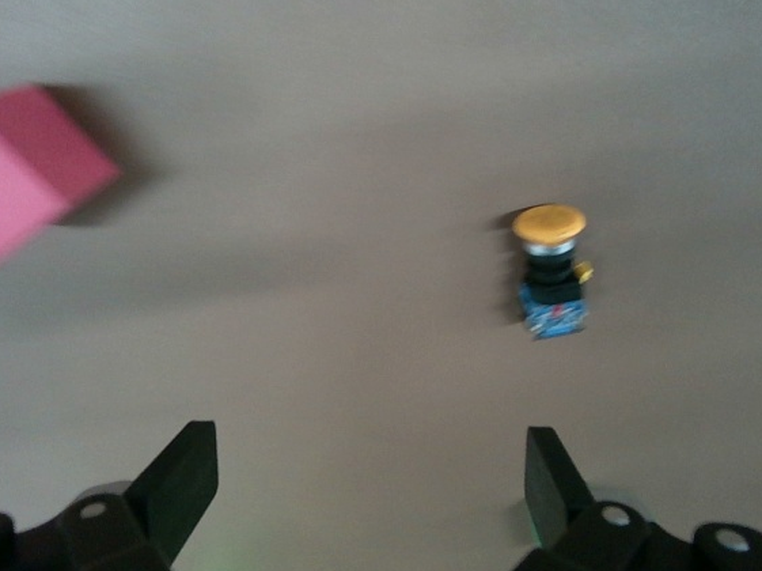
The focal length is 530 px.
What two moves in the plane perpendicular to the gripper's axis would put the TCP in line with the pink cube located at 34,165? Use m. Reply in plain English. To line the gripper up with the pink cube located at 34,165 in its own frame, it should move 0.162 meters left and 0.097 meters up.
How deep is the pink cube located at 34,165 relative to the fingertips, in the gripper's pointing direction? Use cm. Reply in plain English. Along where the gripper points, the separation between its tips and the pink cube located at 34,165 is 8.7 centimeters.
